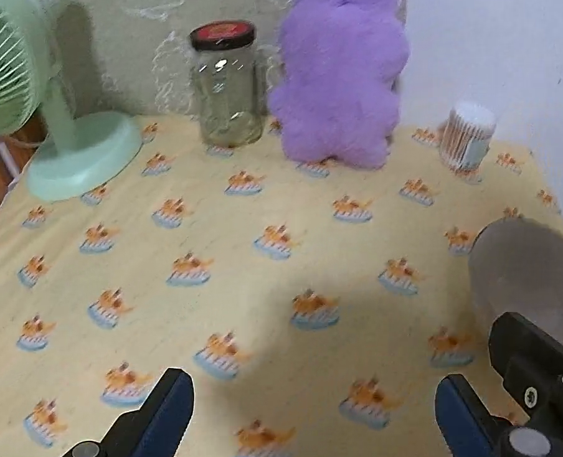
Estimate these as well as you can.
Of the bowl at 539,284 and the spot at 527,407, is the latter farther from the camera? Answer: No
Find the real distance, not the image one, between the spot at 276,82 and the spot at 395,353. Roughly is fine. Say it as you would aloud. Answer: Fourteen inches
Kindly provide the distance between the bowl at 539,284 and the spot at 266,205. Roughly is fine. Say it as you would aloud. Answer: Ten inches
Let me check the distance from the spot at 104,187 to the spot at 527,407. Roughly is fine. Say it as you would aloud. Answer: Eighteen inches
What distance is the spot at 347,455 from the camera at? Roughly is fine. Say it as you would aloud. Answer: Nine inches
